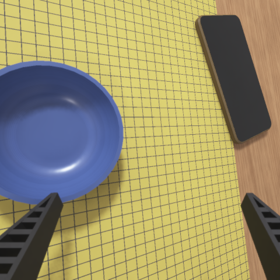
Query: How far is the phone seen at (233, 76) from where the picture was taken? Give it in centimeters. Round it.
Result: 22 cm
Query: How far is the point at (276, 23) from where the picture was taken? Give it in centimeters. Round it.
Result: 28 cm
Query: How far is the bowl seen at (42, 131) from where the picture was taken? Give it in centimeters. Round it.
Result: 14 cm
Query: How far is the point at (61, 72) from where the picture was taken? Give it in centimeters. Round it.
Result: 13 cm
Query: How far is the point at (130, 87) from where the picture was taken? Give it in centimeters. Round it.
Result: 17 cm
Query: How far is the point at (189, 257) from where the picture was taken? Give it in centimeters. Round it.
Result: 18 cm
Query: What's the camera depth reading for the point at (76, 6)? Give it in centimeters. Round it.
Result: 16 cm
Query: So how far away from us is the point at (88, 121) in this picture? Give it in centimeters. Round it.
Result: 15 cm
